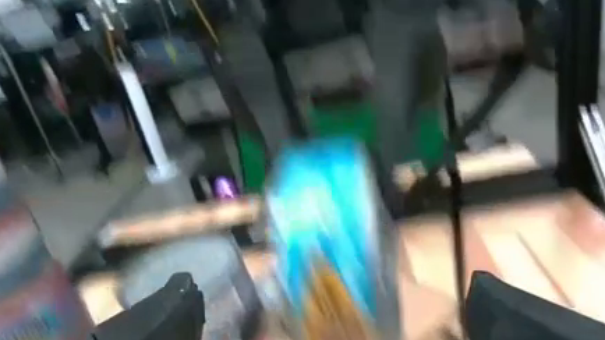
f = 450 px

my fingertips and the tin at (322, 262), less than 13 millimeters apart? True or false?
false
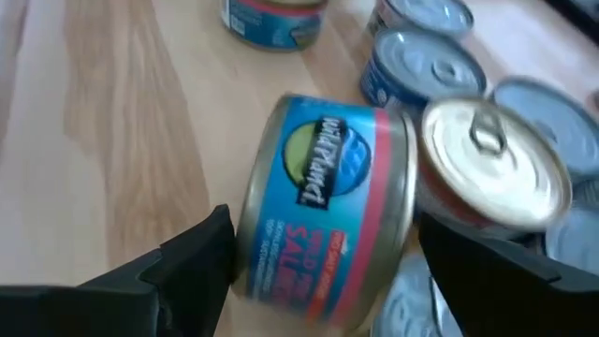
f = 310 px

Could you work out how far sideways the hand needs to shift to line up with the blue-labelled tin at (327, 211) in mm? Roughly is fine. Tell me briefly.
Just about 4 millimeters left.
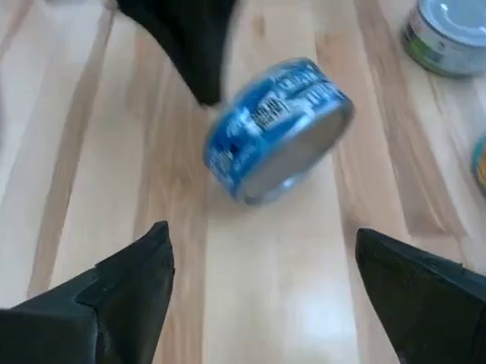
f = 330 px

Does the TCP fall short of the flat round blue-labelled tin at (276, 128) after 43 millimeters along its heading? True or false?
true
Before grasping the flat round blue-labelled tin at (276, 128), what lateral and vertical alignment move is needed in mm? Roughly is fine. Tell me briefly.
About 7 millimeters right and 26 millimeters up.
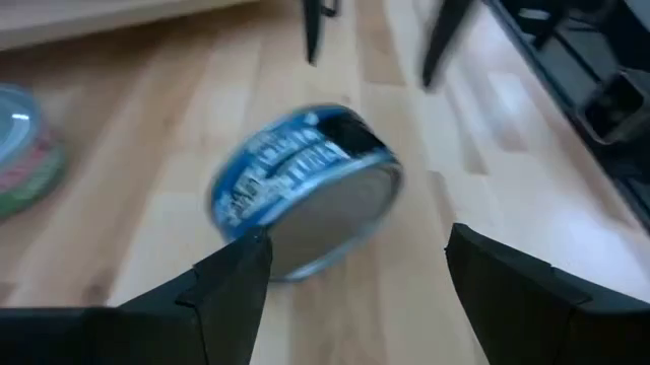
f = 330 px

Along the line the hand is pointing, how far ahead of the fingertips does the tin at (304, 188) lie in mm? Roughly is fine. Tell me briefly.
8 millimeters in the pointing direction.
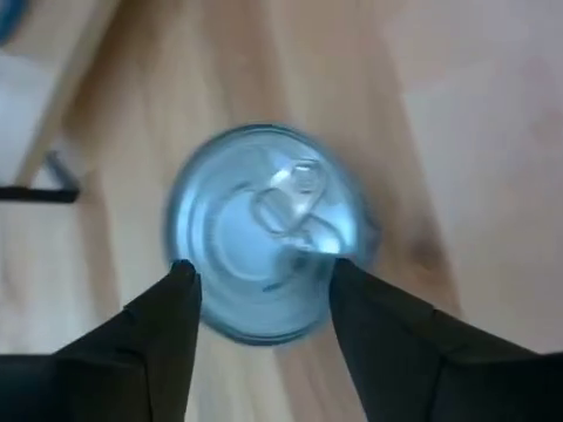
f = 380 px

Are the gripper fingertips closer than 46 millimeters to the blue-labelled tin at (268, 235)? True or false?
true
